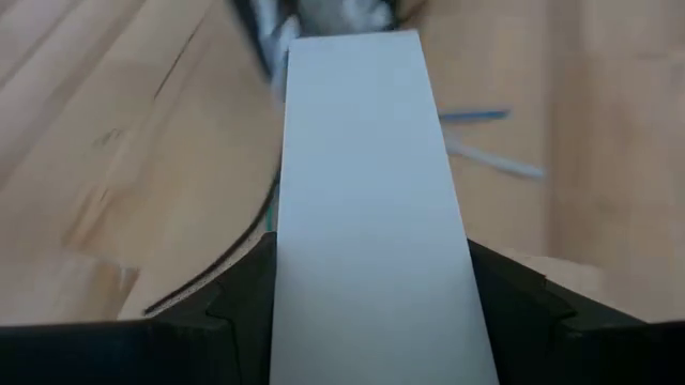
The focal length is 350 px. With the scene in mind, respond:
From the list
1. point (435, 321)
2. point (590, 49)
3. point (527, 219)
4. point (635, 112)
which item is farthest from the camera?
point (590, 49)

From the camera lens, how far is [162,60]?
0.200 m

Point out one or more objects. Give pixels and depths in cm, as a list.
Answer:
- flat white cover strip (368, 203): 9.5 cm

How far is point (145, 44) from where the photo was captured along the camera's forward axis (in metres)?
0.207

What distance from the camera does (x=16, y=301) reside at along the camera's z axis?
140 millimetres

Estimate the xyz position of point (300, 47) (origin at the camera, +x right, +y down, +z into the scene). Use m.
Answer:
(-0.015, -0.056, 0.133)

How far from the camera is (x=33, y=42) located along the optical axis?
0.696ft

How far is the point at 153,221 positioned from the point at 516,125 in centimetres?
17.4

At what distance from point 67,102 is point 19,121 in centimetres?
2.5

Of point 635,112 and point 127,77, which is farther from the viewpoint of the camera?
point 127,77

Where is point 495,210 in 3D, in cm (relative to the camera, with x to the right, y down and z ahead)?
(6.6, 0.7, 14.8)

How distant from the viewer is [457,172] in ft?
0.517

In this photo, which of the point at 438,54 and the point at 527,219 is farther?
the point at 438,54

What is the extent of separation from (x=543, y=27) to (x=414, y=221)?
17.5cm

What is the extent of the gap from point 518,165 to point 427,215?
0.089m

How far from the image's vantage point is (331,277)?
8.6 centimetres

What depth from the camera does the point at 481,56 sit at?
189 millimetres

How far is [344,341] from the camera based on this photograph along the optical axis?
7.9 centimetres
